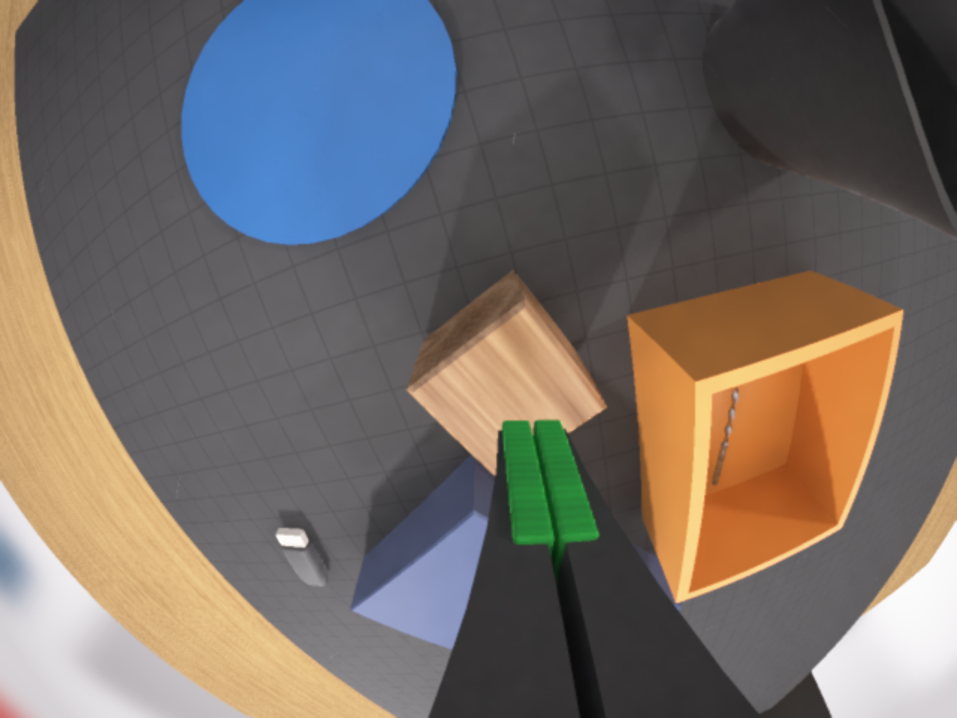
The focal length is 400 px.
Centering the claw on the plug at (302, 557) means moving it 0.097 m left and 0.103 m down.
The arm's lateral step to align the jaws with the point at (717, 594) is 0.152 m right.
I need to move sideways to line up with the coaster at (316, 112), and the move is 0.059 m left.
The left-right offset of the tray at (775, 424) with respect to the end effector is 0.123 m right.
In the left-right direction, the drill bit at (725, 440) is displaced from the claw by 0.093 m right.
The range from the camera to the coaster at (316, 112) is 0.098 m.
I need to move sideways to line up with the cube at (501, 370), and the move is 0.005 m left.
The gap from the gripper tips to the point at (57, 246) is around 0.233 m.
